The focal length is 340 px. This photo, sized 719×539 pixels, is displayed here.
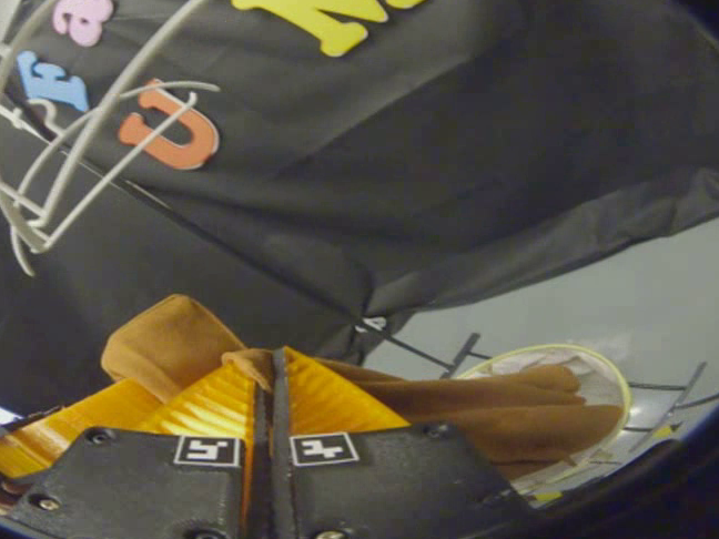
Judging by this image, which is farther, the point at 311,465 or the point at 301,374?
the point at 301,374

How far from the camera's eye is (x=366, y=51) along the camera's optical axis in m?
0.560

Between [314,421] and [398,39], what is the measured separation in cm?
72.6

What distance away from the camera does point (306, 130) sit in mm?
788

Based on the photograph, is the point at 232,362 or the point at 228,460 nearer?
the point at 228,460

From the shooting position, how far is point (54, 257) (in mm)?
727

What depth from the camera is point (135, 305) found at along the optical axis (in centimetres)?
90.2

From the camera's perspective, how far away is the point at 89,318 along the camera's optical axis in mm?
851

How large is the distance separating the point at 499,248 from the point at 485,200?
0.785 feet

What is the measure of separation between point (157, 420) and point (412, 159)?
0.849 meters

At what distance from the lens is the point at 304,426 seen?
93mm

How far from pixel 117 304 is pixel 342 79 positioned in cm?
101.0

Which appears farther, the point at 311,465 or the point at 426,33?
the point at 426,33

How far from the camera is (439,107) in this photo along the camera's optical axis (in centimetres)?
65.8

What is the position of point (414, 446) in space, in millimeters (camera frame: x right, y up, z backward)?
(19, -52, -76)

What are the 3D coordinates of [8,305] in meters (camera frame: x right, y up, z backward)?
(-1.275, -0.192, -0.708)

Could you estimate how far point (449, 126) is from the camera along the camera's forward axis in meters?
0.703
